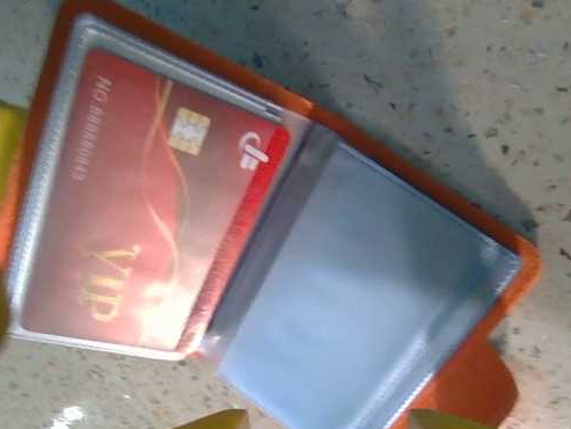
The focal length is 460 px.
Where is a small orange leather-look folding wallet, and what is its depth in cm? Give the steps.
Position in the image: (192, 208)
Edge pixels: (21, 149), (493, 350)
Apparent size = sqrt((493 - 21)**2 + (350 - 149)**2) = 513 px
True size ~ 13.7 cm
Depth = focal length * true size / apparent size = 460 * 13.7 / 513 = 12.3 cm
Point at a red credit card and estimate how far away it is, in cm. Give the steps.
Position in the image: (166, 167)
Edge pixels: (53, 184), (234, 261)
Apparent size = sqrt((234 - 53)**2 + (261 - 184)**2) = 197 px
True size ~ 5.3 cm
Depth = focal length * true size / apparent size = 460 * 5.3 / 197 = 12.4 cm
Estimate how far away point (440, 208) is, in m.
0.123
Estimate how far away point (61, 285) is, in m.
0.130
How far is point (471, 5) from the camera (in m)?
0.117
